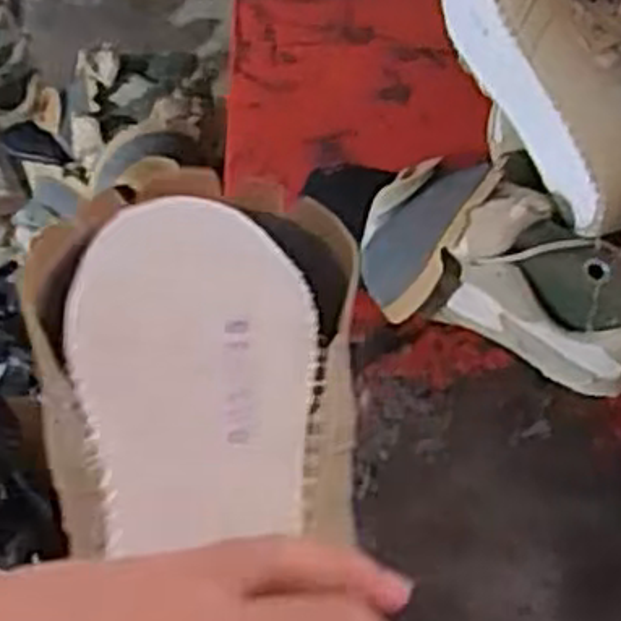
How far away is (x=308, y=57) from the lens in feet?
3.03

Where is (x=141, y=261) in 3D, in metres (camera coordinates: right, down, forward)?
(-0.063, -0.019, 0.414)

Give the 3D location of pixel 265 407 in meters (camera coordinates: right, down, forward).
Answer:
(-0.015, 0.032, 0.363)

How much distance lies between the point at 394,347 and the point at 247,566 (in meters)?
0.48

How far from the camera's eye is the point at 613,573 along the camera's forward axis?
69.0 centimetres

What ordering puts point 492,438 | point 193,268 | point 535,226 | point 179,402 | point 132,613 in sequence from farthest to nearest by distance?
1. point 492,438
2. point 535,226
3. point 193,268
4. point 179,402
5. point 132,613

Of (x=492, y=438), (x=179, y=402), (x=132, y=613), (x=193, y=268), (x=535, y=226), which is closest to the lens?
(x=132, y=613)

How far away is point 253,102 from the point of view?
912 mm

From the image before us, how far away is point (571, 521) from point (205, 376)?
0.41m

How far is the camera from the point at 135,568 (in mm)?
304

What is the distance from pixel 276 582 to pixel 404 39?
70.0 centimetres

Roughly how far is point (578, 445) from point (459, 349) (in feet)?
0.34

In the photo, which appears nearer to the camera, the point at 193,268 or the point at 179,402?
the point at 179,402

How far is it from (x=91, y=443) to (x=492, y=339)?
44.8 cm

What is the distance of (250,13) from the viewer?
0.96 meters

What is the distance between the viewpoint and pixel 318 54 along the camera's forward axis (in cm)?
92.6

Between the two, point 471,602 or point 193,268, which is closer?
point 193,268

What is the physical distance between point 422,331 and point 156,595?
0.50m

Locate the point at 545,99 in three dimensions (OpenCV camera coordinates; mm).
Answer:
(148, -132, 672)

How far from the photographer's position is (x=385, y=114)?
89.3 centimetres

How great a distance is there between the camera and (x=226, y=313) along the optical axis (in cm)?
38.9

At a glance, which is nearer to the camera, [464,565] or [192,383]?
[192,383]

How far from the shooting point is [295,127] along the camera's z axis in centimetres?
90.6
